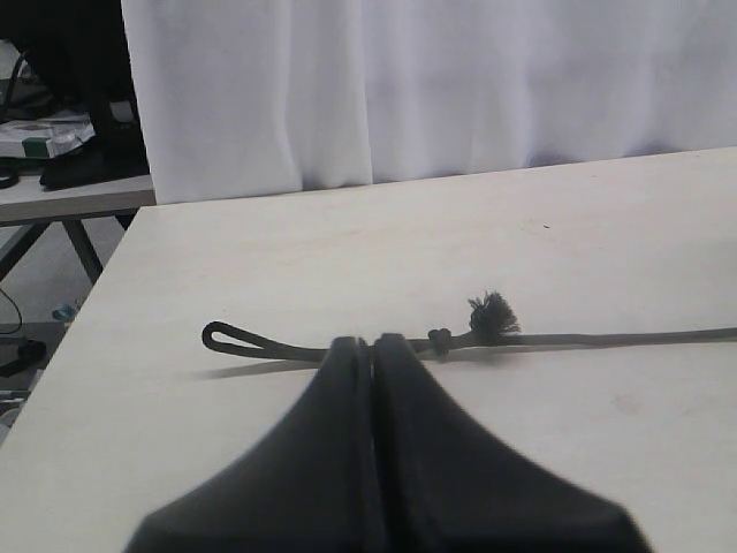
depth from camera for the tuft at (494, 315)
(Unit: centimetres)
roughly 43.9 centimetres
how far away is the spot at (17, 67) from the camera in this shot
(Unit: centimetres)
roughly 95.5 centimetres
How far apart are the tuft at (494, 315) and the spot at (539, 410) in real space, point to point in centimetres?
roughly 9.2 centimetres
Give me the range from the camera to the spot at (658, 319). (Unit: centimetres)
roughly 43.6 centimetres
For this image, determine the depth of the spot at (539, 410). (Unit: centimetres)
roughly 36.5 centimetres
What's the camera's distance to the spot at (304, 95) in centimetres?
roughly 62.9 centimetres
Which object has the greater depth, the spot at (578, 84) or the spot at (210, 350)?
the spot at (578, 84)
